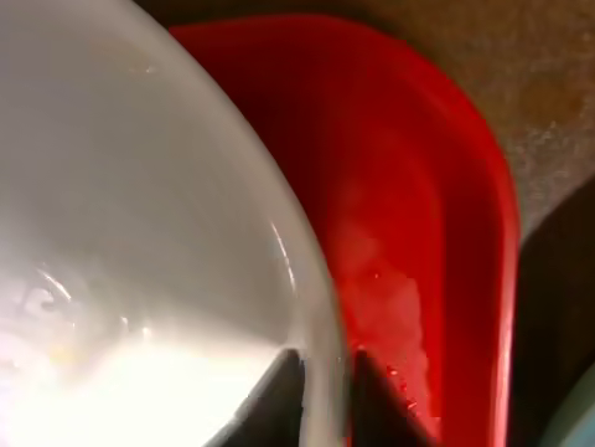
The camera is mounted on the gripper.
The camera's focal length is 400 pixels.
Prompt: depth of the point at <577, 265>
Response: Around 9.9cm.

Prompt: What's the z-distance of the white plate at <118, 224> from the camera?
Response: Around 11.1cm.

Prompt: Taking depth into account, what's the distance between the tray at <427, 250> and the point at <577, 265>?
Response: Around 3.9cm.

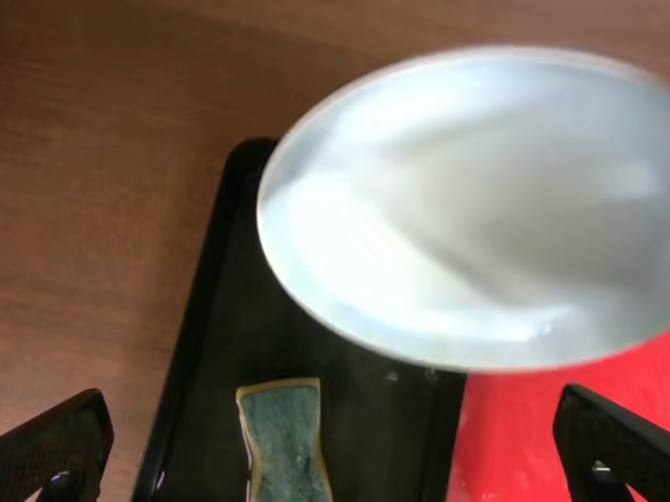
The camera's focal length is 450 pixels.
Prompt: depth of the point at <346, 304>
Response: Around 24.1cm.

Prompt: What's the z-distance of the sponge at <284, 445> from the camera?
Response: Around 28.9cm.

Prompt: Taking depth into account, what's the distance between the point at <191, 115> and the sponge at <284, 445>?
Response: Around 25.2cm.

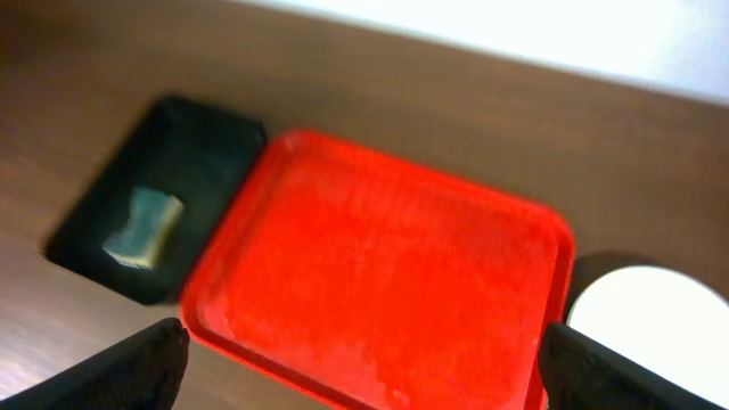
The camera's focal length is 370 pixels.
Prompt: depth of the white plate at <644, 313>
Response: Around 40.6cm.

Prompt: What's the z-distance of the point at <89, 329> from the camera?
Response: Around 43.1cm.

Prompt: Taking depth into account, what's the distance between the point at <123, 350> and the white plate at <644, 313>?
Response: Around 50.0cm.

